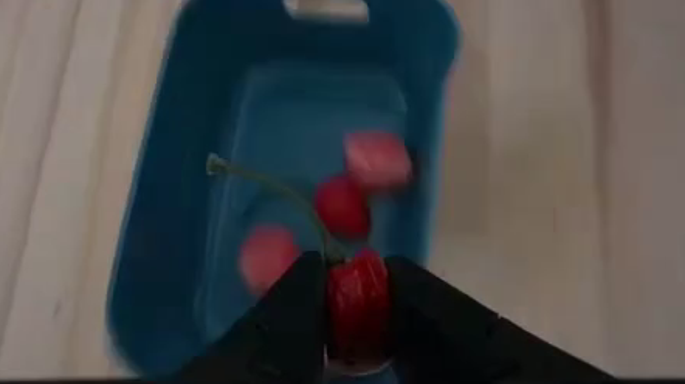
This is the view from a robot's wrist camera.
farther from viewpoint the red cherry @ (355, 305) vs the tub @ (290, 174):
the tub
the surface at (65, 195) depth (from camera):
22.5 cm
the surface at (11, 158) compared to the surface at (371, 161), nearer:
the surface at (371, 161)
